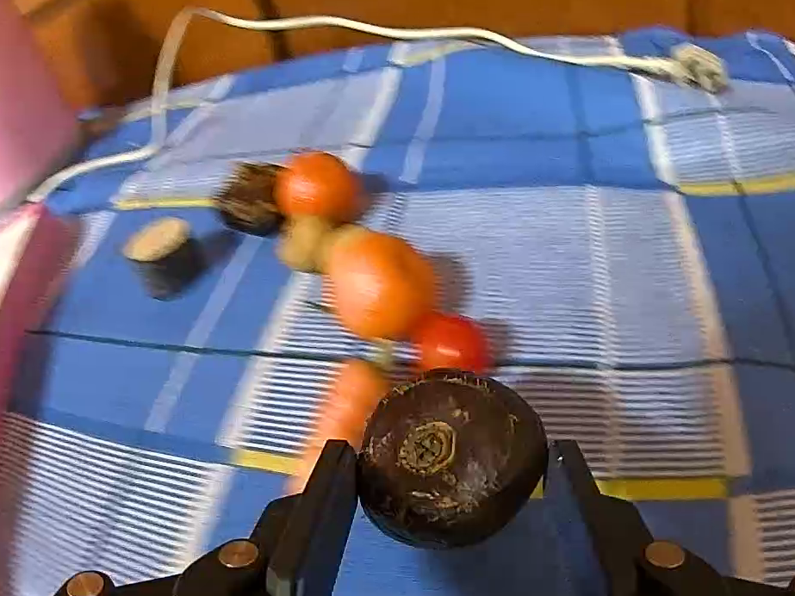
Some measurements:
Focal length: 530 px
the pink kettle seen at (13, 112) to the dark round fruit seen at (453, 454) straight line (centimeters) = 48.7
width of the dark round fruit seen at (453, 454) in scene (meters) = 0.039
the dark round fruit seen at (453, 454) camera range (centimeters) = 10.8
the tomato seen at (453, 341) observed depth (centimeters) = 17.1
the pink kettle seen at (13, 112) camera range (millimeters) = 324
